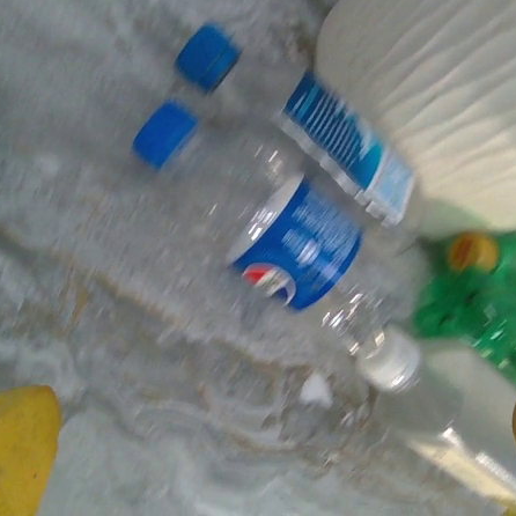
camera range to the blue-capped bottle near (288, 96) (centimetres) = 22
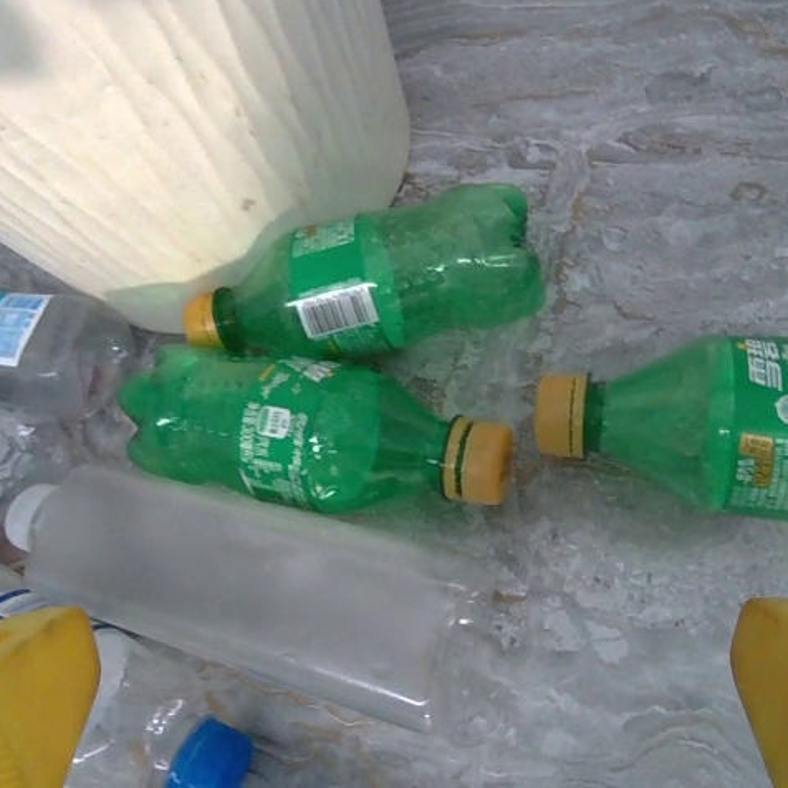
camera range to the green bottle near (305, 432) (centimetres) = 23
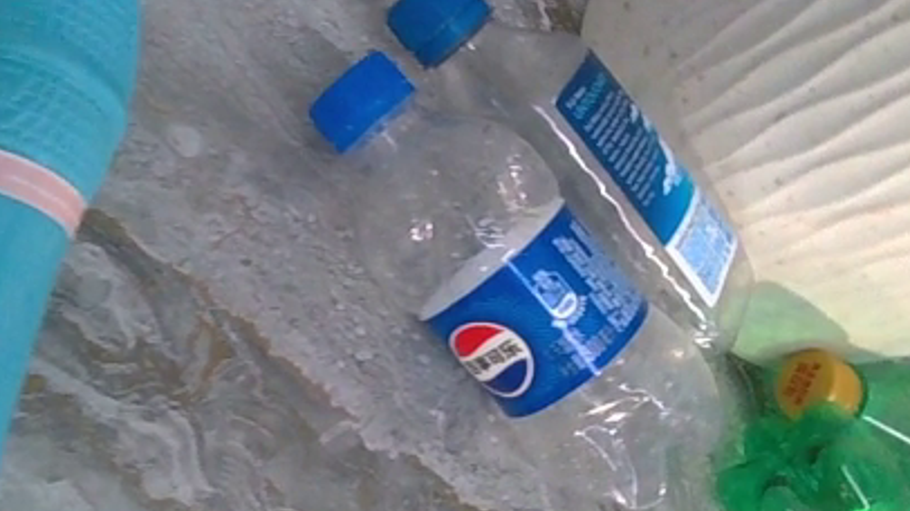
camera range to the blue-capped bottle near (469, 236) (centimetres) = 25
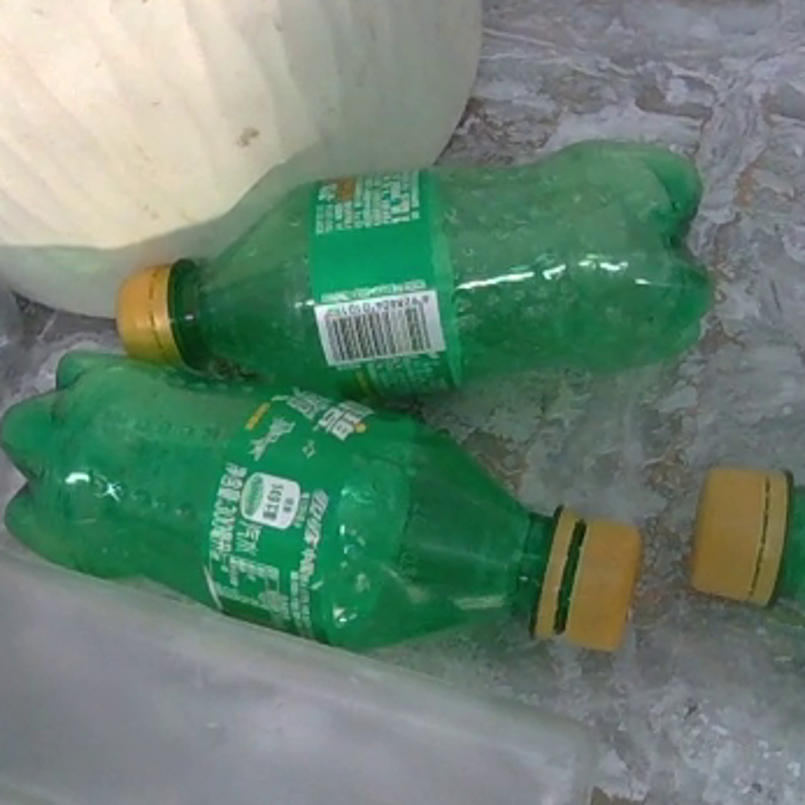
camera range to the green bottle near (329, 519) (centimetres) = 20
